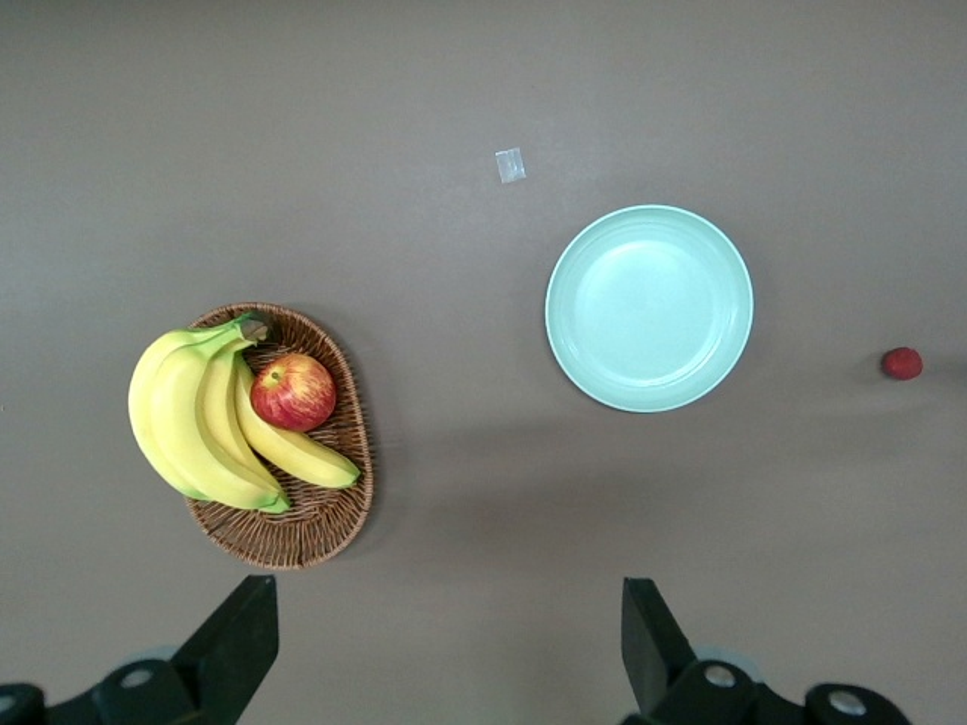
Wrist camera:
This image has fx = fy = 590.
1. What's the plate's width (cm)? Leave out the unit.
19.7
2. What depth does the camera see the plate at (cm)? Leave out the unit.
57.4
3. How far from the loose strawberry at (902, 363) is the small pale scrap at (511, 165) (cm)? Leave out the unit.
42.0
